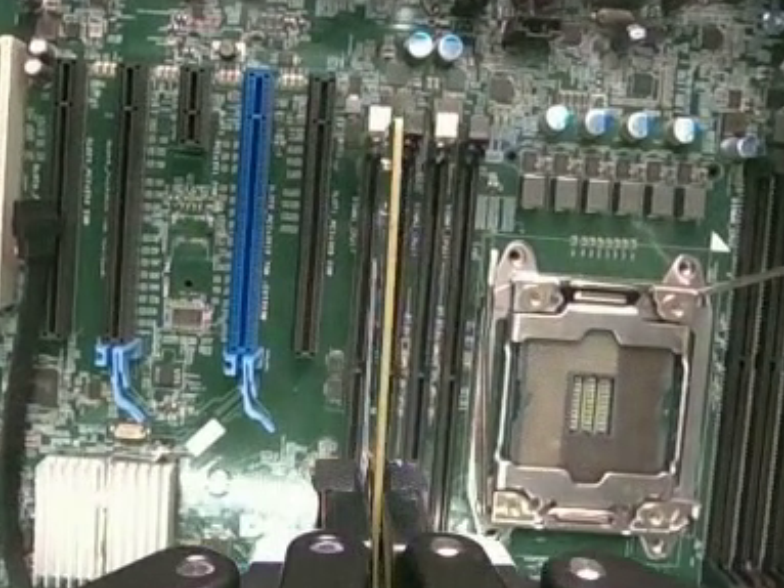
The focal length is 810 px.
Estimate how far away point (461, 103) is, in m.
0.262
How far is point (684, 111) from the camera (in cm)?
26.5
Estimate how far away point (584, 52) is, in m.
0.265
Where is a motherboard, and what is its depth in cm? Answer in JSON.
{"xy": [508, 316], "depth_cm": 26.6}
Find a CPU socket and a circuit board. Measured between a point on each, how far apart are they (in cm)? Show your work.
CPU socket: at (594, 367), depth ≈ 26.7 cm
Circuit board: at (207, 54), depth ≈ 26.5 cm
Difference across the image ≈ 16.5 cm
Depth difference = 26.7 - 26.5 = 0.2 cm
Straight-line distance = √(difference across the image² + depth difference²) = √(16.5² + 0.2²) = 16.5 cm
